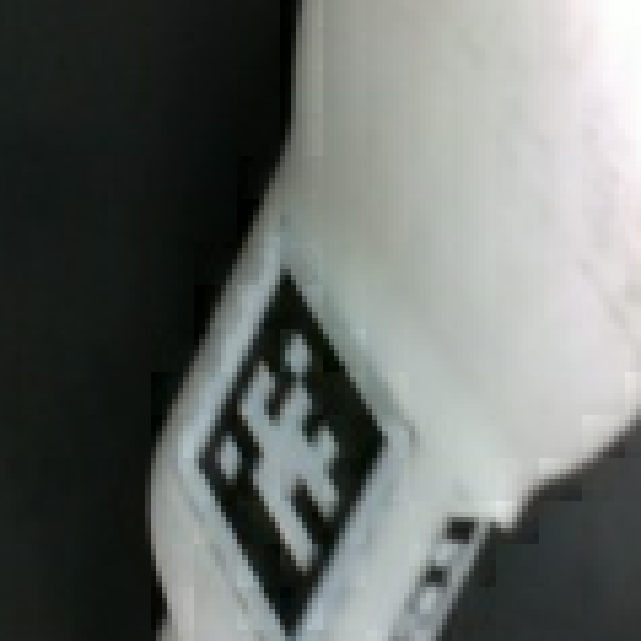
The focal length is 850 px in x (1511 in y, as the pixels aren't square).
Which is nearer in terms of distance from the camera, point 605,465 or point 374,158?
point 374,158

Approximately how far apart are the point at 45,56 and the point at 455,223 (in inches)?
2.98

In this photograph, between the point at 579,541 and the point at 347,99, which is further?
the point at 579,541

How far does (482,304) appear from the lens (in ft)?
0.343

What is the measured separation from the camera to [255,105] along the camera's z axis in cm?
14.8

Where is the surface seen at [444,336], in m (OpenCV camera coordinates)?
(0.016, 0.001, 0.107)

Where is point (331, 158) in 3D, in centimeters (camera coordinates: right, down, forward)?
(0.1, -1.2, 11.0)

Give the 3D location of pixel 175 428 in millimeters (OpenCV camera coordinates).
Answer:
(-21, 9, 121)

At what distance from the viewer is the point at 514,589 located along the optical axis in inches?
6.38

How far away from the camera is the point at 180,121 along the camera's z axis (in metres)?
0.147

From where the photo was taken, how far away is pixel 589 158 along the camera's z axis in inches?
3.90

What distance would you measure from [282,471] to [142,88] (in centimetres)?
5.2

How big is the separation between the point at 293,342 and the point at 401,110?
0.075 feet

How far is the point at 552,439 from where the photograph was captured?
0.363ft

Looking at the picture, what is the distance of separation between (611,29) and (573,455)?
3.3 centimetres

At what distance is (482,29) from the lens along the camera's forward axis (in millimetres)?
100

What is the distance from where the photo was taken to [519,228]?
0.102 metres

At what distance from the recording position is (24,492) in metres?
0.147

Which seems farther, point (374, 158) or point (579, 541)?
point (579, 541)

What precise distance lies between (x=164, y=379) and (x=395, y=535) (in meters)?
0.053
